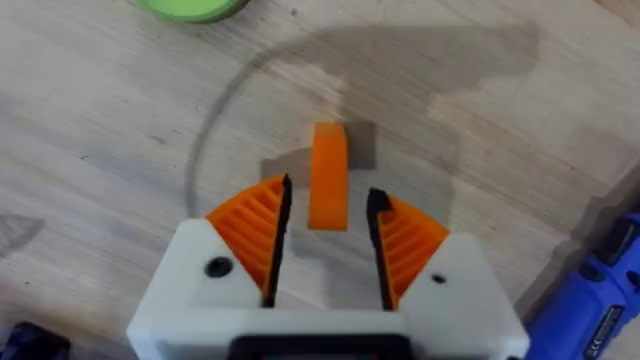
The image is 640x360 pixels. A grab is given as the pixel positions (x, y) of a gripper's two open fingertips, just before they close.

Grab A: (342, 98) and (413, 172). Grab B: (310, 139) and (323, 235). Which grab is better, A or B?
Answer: B

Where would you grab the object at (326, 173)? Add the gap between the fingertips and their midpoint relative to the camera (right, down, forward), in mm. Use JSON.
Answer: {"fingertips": [[284, 184], [369, 182]], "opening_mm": 46, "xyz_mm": [1, 5, 198]}

